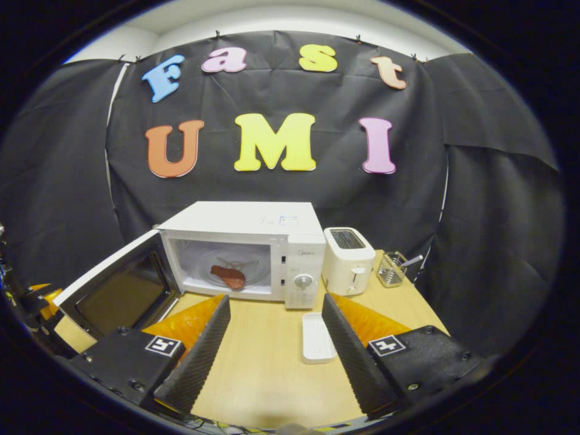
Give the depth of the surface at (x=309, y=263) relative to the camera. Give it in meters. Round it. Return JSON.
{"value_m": 0.41}

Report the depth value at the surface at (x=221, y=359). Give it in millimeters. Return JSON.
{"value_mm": 289}

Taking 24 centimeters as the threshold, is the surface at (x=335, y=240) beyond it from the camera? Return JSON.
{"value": true}

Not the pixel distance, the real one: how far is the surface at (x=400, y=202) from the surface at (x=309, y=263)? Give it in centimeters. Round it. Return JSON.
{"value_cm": 71}

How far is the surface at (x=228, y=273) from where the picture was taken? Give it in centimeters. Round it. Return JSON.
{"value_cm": 55}

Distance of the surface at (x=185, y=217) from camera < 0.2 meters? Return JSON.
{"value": false}

